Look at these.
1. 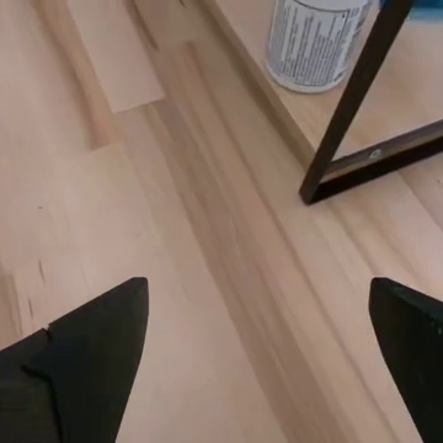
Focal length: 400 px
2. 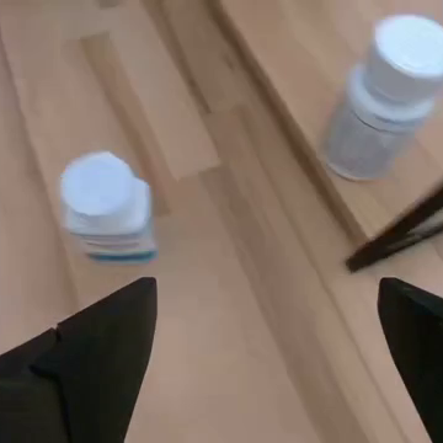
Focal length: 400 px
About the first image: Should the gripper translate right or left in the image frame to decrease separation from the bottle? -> right
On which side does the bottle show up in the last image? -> right
